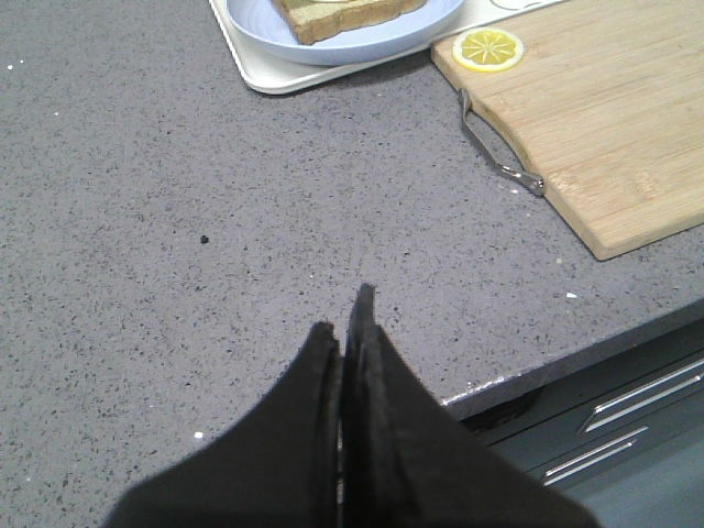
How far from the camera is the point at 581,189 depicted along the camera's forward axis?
0.349 meters

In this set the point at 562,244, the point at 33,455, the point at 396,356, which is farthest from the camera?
the point at 562,244

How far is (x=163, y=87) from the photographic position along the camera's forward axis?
483mm

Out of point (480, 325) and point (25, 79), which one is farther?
point (25, 79)

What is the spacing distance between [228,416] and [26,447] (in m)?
0.110

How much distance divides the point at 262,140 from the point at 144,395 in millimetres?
213

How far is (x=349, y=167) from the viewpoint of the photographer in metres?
0.404

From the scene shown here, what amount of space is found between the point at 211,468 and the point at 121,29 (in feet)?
1.907

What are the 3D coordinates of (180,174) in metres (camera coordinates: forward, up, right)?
(0.415, 0.050, -0.132)

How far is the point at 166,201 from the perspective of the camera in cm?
39.9

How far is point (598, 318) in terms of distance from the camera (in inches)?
12.34

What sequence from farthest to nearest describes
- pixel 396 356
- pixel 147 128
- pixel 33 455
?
pixel 147 128
pixel 33 455
pixel 396 356

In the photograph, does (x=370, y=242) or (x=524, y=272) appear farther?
(x=370, y=242)

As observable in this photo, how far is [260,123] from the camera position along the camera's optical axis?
1.452ft

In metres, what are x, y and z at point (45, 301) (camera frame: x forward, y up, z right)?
(0.353, -0.040, -0.199)

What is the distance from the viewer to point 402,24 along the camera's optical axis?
483 millimetres

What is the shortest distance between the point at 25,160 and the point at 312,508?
0.473 metres

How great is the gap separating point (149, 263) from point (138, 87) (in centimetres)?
20.2

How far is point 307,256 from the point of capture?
1.173 ft

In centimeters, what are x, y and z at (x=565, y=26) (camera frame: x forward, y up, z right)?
(45.8, 17.9, 18.0)

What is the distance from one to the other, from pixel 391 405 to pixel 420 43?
42.6cm

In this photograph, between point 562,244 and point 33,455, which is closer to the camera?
point 33,455

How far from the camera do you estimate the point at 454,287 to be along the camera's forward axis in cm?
33.4
